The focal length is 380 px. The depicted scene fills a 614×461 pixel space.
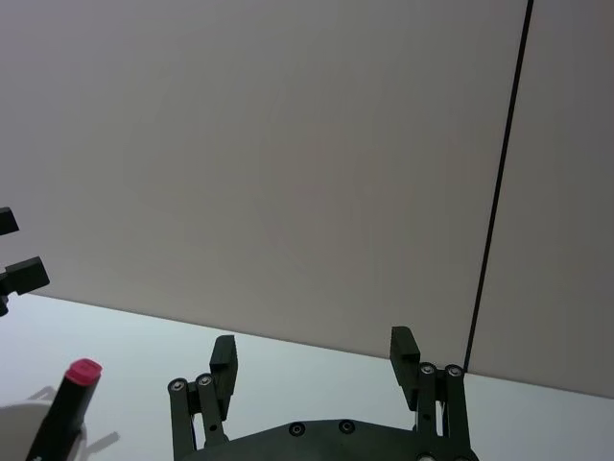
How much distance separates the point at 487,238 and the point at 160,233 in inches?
13.80

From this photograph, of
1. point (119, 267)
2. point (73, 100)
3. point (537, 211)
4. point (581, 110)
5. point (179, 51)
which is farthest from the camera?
point (119, 267)

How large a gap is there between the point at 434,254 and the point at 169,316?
0.335 m

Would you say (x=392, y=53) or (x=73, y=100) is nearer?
(x=392, y=53)

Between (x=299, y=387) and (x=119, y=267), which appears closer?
(x=299, y=387)

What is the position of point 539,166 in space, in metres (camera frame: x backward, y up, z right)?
(-0.296, 0.051, 0.185)

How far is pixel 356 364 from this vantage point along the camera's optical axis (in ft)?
1.277

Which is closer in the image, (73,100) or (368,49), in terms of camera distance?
(368,49)

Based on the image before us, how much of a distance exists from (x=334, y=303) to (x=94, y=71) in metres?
0.354

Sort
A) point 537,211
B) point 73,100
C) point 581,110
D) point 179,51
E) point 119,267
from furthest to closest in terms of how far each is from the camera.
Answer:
point 119,267, point 73,100, point 179,51, point 537,211, point 581,110

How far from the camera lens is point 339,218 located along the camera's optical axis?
0.368 meters

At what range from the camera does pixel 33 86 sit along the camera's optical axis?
0.428 metres

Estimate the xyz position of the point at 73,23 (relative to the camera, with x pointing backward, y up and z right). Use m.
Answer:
(-0.383, 0.212, -0.237)

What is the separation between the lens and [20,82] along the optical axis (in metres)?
0.431

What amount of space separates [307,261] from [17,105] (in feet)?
1.280

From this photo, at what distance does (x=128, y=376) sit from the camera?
379 mm

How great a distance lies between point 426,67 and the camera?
29.6cm

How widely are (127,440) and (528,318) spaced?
0.363 meters

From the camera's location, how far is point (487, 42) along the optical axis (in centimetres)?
27.7

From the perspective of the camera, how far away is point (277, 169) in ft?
1.214

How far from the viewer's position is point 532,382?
363 millimetres

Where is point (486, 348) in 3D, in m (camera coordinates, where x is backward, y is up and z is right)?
(-0.368, -0.115, 0.178)

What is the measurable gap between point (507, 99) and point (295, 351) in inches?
12.26
